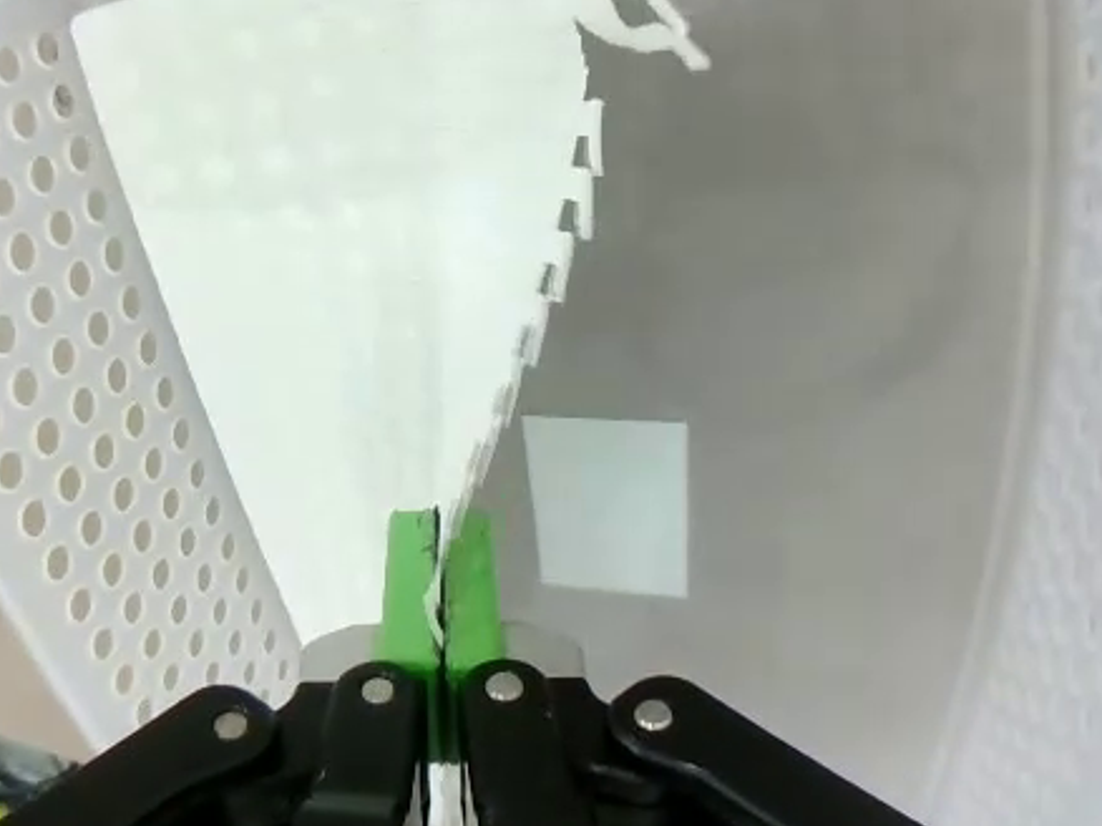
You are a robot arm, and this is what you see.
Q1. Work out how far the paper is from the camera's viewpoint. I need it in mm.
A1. 190 mm.

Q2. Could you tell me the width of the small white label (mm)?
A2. 36 mm.

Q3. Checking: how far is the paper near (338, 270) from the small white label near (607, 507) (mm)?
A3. 79 mm.

